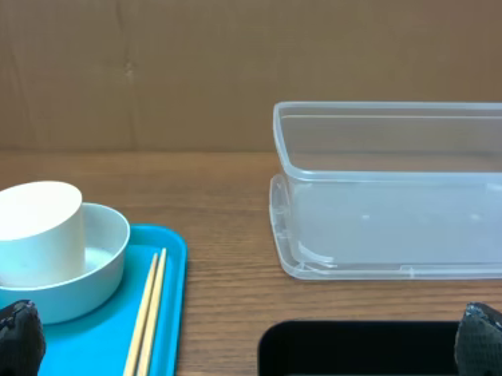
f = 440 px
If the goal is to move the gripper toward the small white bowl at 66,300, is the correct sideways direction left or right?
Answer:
Left
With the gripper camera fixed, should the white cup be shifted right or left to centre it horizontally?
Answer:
Right
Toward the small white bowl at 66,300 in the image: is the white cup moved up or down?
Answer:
Down
